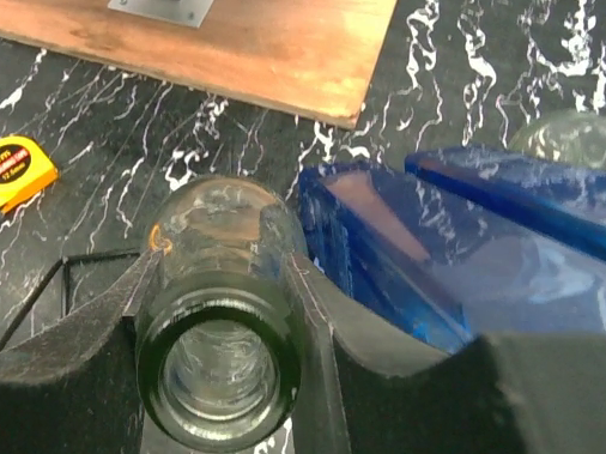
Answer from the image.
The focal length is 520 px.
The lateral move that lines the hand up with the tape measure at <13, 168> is 16.8 cm to the left.
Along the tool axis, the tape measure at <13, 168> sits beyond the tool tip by 20.8 cm.
